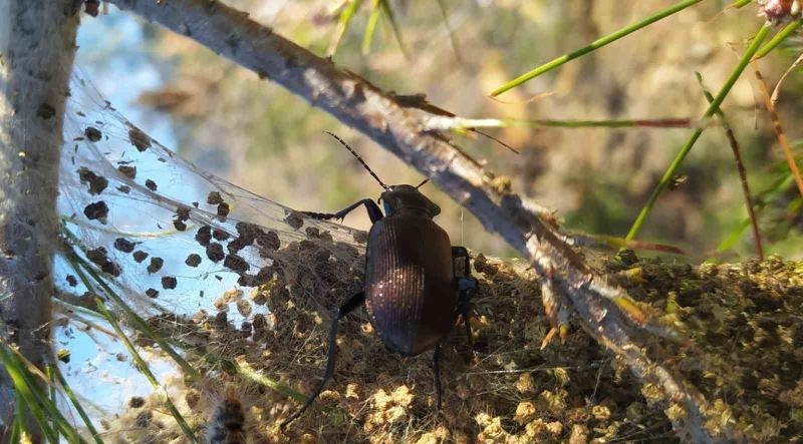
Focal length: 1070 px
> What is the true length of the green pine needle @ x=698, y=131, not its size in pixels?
Approximately 0.034 metres
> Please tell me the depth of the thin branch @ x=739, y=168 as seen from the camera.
Approximately 0.153 metres
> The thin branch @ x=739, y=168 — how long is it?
Approximately 0.026 metres
